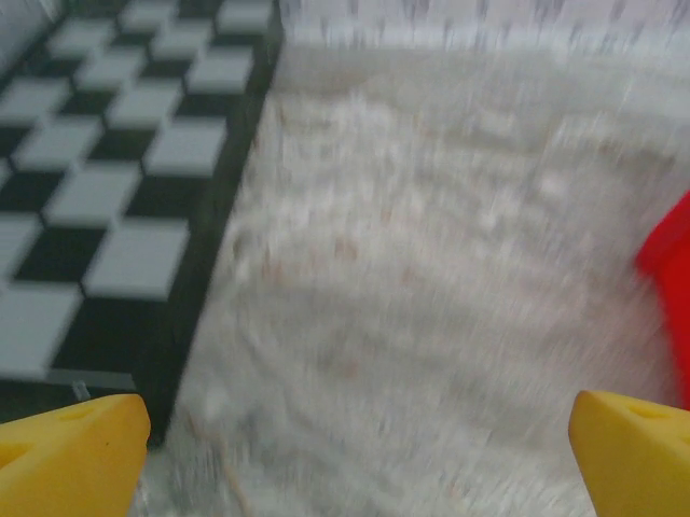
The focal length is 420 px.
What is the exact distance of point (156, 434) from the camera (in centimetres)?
18.7

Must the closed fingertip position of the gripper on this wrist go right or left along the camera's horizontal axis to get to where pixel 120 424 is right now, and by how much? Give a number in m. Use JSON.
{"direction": "left", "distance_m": 0.048}

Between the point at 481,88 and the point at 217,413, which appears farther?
the point at 481,88

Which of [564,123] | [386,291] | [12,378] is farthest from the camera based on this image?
[564,123]

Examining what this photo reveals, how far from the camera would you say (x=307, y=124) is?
0.32 meters

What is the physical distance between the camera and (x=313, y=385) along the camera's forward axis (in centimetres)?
20.6

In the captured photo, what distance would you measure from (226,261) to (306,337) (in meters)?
0.07

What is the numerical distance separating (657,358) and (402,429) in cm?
13.1

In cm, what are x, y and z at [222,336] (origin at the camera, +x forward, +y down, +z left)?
(22.1, 4.1, 6.7)

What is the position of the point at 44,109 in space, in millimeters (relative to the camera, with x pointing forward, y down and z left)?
(272, -98, 199)

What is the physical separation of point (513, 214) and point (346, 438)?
0.17 m

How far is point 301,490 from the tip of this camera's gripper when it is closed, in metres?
0.11

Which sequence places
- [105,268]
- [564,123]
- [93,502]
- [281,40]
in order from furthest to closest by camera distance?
[281,40] > [564,123] > [105,268] > [93,502]

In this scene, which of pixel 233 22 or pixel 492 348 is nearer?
pixel 492 348

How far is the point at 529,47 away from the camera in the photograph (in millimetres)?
366

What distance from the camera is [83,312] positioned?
0.612 ft

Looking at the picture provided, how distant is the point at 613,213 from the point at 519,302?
93mm

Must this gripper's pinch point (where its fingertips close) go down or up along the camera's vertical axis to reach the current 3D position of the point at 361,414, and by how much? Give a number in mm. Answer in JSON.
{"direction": "down", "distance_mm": 37}

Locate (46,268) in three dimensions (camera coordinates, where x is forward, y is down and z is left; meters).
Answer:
(0.201, 0.005, 0.146)

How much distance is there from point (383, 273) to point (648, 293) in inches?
5.66

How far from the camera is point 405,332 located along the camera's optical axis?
219mm

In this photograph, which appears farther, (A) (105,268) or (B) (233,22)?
(B) (233,22)

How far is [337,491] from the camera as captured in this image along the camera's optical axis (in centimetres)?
17.9

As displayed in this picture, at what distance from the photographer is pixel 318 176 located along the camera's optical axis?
0.28 metres

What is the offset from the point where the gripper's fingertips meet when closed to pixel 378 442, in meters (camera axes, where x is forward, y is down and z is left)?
(0.097, 0.047, -0.012)

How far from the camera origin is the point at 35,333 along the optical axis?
18.1 cm
